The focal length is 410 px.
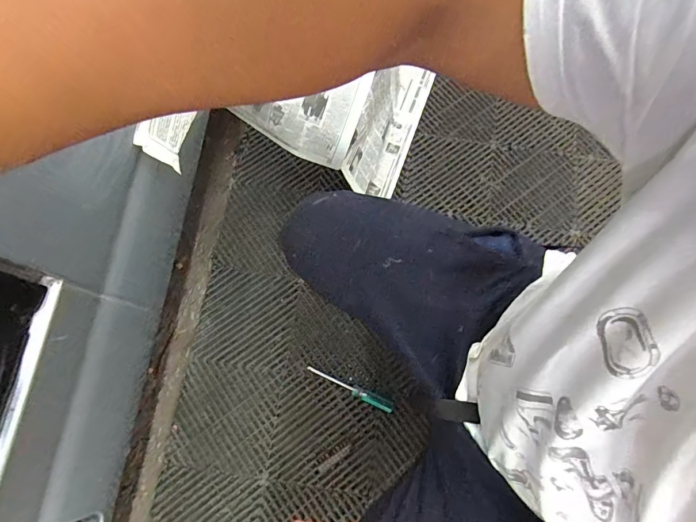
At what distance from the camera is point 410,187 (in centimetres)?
96.7

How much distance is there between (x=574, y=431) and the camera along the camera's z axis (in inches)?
11.66

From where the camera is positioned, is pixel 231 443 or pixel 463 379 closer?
pixel 463 379

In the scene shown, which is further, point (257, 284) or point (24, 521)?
point (257, 284)

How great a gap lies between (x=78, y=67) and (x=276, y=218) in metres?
0.819

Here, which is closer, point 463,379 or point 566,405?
point 566,405

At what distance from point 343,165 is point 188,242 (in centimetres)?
39.1

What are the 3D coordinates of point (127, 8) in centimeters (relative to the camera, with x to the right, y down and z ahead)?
(-6.4, -7.4, 11.8)

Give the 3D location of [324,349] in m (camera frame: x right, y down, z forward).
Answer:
(-0.050, 0.186, 0.853)

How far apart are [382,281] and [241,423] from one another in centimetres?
47.5

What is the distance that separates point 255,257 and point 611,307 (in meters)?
0.759

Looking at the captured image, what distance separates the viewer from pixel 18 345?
13.59 inches

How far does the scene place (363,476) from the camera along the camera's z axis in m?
0.786

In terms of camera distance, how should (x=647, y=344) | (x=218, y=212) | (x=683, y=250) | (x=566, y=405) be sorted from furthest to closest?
(x=218, y=212) → (x=566, y=405) → (x=647, y=344) → (x=683, y=250)

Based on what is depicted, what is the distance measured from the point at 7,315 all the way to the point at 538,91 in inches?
16.10

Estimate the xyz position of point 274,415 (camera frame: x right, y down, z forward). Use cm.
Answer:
(-14.8, 31.2, 81.8)

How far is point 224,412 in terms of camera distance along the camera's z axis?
815 mm

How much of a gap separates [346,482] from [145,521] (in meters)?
0.386

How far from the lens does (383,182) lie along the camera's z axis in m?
0.954

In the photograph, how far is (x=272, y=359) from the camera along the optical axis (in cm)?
84.3

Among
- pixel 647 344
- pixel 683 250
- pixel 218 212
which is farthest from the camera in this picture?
pixel 218 212

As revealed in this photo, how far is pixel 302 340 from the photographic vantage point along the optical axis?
0.857 m

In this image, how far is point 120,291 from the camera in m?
0.482
